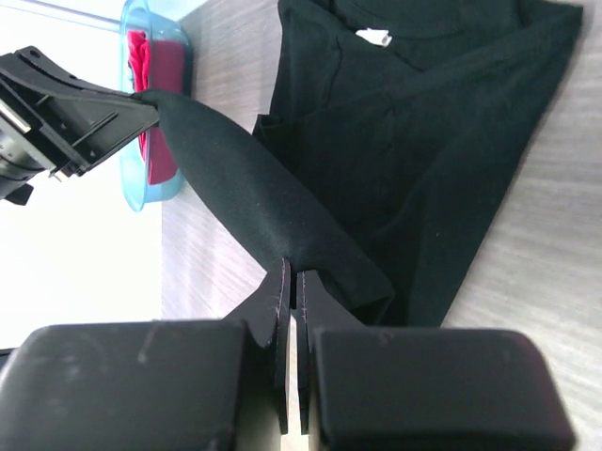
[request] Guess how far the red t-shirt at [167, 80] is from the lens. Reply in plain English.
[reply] The estimated depth of the red t-shirt at [167, 80] from the camera is 0.578 meters.
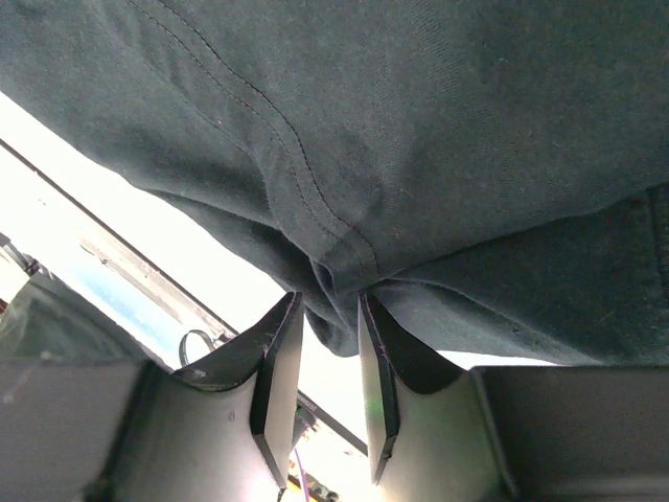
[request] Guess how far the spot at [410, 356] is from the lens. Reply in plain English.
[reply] The estimated depth of the spot at [410, 356] from the camera is 0.085 meters.
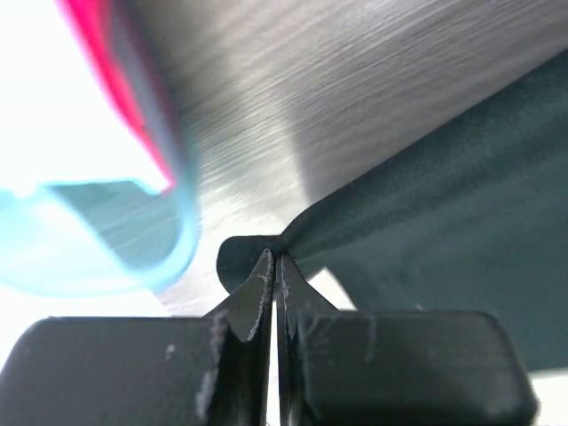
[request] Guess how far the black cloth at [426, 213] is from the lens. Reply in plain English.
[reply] The estimated depth of the black cloth at [426, 213] from the camera is 0.258 meters.
